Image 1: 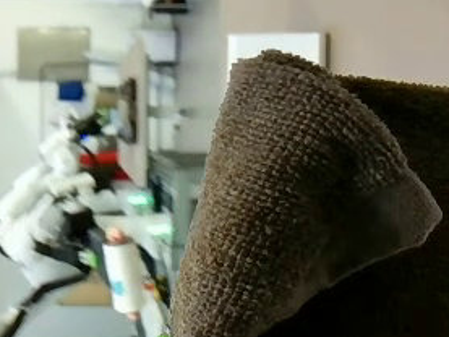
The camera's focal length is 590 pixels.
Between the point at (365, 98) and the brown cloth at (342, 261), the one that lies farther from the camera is the point at (365, 98).
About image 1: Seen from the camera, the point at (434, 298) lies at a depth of 146 mm.
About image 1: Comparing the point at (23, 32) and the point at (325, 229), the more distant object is the point at (23, 32).
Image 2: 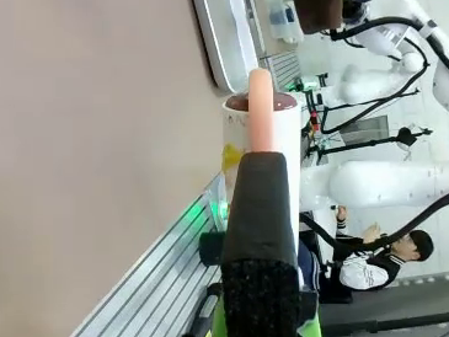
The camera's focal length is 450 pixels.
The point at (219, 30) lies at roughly 898 mm from the camera.
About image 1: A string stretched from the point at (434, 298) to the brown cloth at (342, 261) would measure 39 mm.
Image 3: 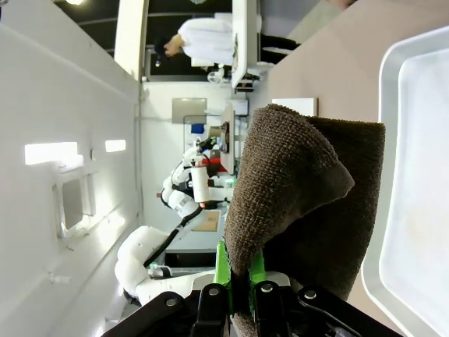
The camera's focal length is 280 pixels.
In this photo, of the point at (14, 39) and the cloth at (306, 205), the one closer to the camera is the cloth at (306, 205).
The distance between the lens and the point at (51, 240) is 2336 mm.
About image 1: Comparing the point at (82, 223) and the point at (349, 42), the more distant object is the point at (82, 223).
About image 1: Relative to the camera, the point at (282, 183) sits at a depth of 116 mm.
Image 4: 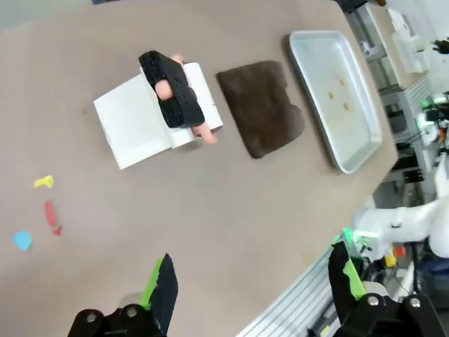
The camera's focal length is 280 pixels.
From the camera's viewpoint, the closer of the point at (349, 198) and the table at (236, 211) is the table at (236, 211).
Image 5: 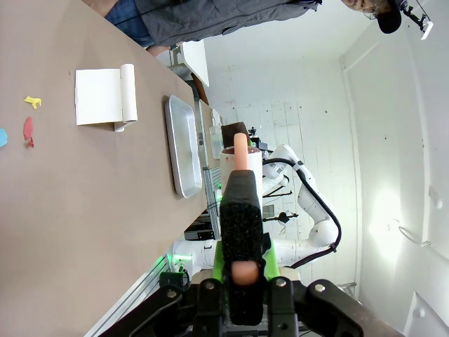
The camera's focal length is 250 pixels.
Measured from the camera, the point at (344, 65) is 3336 mm away.
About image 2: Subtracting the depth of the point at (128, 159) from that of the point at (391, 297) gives 3527 mm.
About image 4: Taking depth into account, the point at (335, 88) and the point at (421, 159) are 1333 mm apart.
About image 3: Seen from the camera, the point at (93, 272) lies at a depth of 3219 mm.
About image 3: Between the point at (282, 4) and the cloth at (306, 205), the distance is 4038 mm.
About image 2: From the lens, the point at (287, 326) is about 111 mm away.
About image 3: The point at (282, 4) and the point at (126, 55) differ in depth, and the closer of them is the point at (282, 4).
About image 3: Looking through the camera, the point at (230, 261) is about 118 mm away.
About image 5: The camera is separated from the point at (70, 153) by 363 mm.
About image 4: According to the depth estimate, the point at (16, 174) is 287 mm from the camera.
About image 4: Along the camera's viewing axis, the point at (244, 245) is 468 mm out.
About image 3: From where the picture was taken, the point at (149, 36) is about 6231 mm away.
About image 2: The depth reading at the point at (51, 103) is 396 mm.
